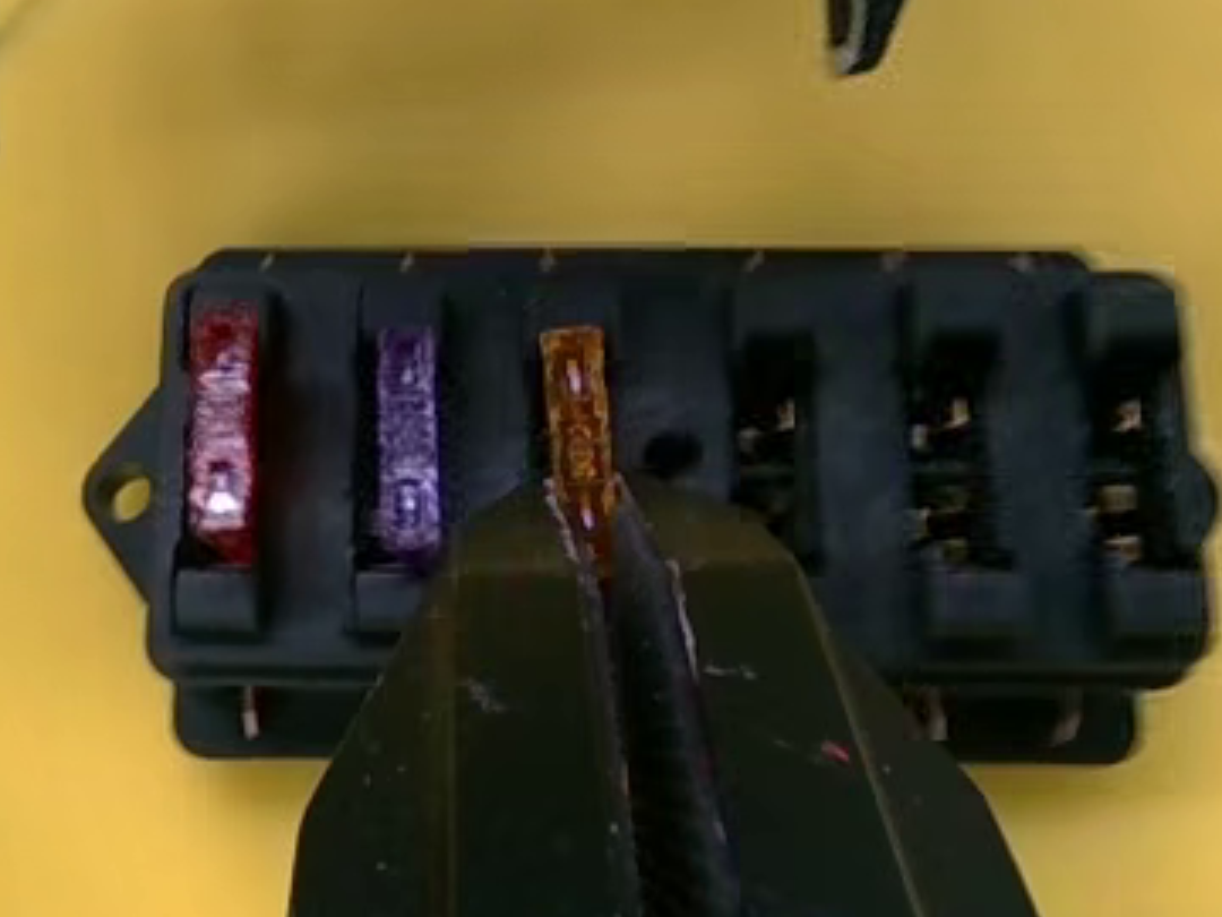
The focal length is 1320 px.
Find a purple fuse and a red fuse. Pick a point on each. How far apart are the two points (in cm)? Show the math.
Purple fuse: pixel (405, 439), depth ≈ 10.9 cm
Red fuse: pixel (222, 439), depth ≈ 10.8 cm
Difference across the image ≈ 1.5 cm
Depth difference = 10.9 − 10.8 = 0.1 cm
Total distance = √(difference across the image² + depth difference²) = √(1.5² + 0.1²) = 1.5 cm
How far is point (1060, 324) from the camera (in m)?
0.113
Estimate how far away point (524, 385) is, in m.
0.113
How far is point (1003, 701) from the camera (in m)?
0.120
